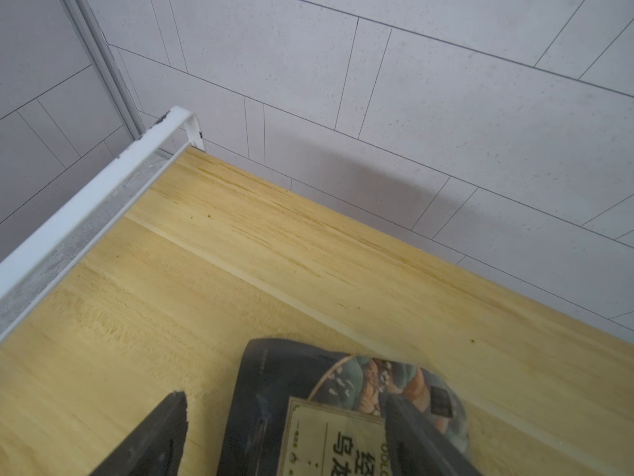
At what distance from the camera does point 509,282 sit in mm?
478

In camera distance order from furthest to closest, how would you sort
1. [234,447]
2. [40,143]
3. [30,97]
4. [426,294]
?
[40,143]
[30,97]
[426,294]
[234,447]

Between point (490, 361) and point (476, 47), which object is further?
point (476, 47)

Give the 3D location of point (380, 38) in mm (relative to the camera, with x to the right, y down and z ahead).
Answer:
(65, -198, 308)

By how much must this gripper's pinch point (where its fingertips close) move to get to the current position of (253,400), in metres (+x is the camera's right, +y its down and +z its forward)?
(-0.013, 0.002, 0.005)

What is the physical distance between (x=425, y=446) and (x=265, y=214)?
4.52 inches

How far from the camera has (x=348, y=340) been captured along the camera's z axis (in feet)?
0.40

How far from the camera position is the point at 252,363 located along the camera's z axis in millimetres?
104

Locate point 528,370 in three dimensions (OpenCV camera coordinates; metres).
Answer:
(0.091, 0.054, 0.126)

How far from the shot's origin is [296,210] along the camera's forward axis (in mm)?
152

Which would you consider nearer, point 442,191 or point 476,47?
point 476,47

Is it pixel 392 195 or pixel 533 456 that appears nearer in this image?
pixel 533 456

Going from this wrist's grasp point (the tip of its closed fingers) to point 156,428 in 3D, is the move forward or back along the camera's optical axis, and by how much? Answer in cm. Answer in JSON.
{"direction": "back", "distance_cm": 2.5}

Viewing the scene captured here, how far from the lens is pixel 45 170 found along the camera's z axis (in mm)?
461

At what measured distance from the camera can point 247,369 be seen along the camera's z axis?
10.2 centimetres

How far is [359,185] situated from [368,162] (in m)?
0.05

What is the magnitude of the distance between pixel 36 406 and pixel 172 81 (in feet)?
1.71

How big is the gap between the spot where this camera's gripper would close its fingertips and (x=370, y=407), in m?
0.03

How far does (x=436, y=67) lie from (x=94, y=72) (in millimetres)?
600

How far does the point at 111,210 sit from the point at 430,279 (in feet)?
0.56

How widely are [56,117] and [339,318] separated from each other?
0.64 m

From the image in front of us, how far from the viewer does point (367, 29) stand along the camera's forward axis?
306mm

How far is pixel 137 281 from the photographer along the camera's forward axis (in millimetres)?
119

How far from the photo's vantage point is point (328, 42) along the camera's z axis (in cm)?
32.9

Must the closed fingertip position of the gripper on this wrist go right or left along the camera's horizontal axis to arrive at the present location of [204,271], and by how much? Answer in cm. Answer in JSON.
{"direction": "left", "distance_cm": 4.5}

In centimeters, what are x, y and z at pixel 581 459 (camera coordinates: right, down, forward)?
(10.1, 7.9, 11.1)

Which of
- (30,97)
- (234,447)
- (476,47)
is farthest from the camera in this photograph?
(30,97)
